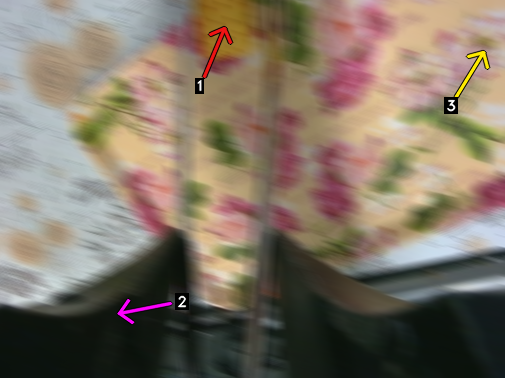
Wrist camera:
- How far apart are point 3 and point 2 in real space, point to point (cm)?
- Around 25.2 cm.
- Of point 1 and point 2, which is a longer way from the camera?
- Point 1.
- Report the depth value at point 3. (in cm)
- Around 21.9 cm.
